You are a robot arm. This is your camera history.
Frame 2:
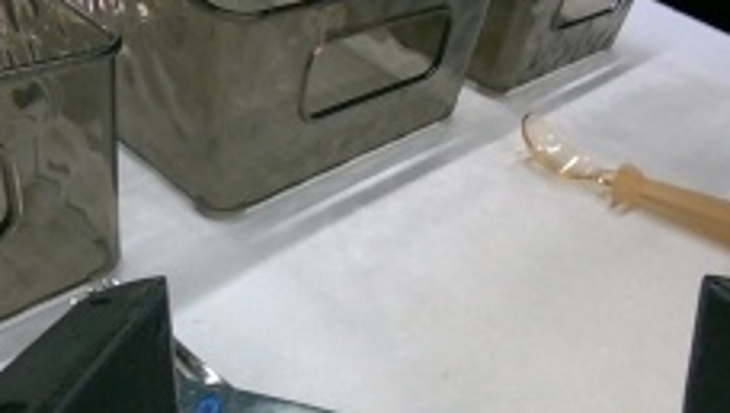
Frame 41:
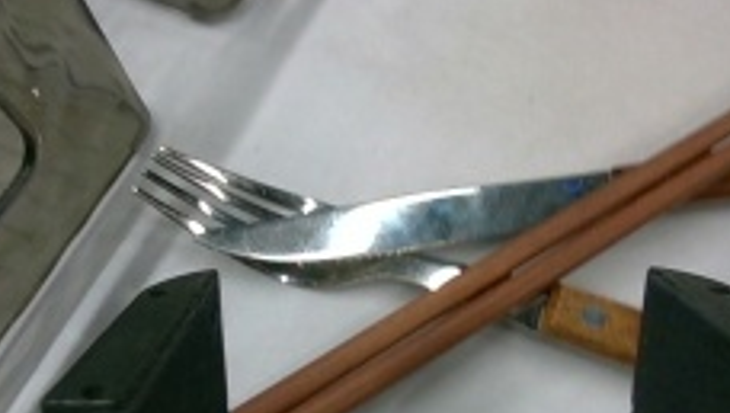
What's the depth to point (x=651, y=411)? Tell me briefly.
I'd estimate 9cm.
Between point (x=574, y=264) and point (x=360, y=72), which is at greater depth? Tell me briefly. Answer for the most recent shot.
The more distant is point (x=360, y=72).
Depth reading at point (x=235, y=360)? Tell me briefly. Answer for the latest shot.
It's 17cm away.
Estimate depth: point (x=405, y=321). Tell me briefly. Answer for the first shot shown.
Close to 23cm.
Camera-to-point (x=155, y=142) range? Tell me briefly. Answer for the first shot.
That's 25cm.
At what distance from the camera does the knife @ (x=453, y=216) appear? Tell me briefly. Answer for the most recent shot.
Roughly 18cm.
